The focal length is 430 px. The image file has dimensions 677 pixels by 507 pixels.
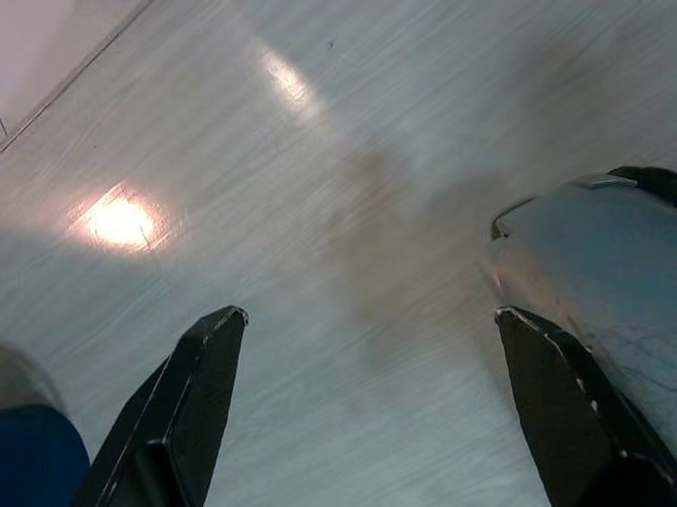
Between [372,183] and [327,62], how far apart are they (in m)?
0.130

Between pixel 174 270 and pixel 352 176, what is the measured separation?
0.809ft

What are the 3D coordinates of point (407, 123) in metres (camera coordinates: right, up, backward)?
(0.063, 0.123, -0.410)

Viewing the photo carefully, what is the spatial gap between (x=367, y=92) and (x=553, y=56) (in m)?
0.168

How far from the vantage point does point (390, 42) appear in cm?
41.0

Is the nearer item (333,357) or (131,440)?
(131,440)

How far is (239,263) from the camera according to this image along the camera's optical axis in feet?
1.571

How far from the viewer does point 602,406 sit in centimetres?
7.1

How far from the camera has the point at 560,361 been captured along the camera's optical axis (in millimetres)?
83

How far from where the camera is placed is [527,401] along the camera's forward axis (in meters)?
0.096

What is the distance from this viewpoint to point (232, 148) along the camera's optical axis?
47.3cm

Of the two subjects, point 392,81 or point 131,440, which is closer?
point 131,440

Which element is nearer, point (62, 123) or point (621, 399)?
point (621, 399)

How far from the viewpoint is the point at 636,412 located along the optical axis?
0.072 m

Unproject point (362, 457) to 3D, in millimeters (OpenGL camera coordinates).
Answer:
(21, -210, -438)

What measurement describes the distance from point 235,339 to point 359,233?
331mm

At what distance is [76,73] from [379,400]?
1.729 ft

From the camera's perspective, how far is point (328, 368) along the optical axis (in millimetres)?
447

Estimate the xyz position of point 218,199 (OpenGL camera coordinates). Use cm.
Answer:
(-13.9, 6.0, -48.5)

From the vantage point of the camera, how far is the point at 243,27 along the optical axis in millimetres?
456

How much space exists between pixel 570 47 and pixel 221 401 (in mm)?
421
